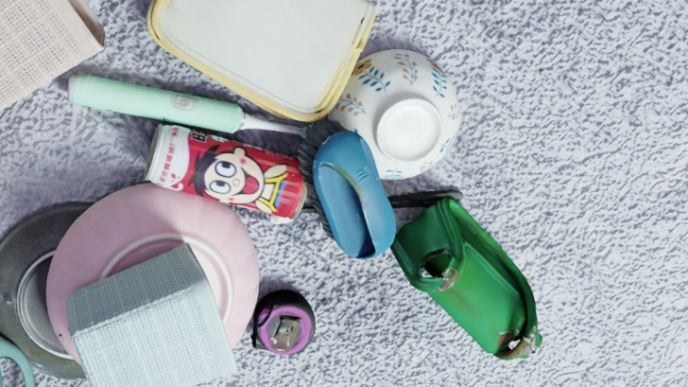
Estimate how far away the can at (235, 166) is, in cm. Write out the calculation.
Opposite edges: (149, 150), (306, 193)
True span parallel to the image plane ~ 13.8 cm
Span in the image = sqrt((306 - 149)**2 + (193 - 150)**2) = 163 px
Focal length ~ 870 px
Depth = focal length * true span / span in the image = 870 * 13.8 / 163 = 73.7 cm
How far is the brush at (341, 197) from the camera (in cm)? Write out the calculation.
Opposite edges: (323, 119), (375, 257)
True span parallel to the image plane ~ 12.1 cm
Span in the image = sqrt((375 - 323)**2 + (257 - 119)**2) = 147 px
Depth = focal length * true span / span in the image = 870 * 12.1 / 147 = 71.6 cm
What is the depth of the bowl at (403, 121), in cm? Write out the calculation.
Opposite edges: (358, 61), (442, 158)
True span parallel to the image plane ~ 10.8 cm
Span in the image = sqrt((442 - 358)**2 + (158 - 61)**2) = 128 px
Depth = focal length * true span / span in the image = 870 * 10.8 / 128 = 73.4 cm
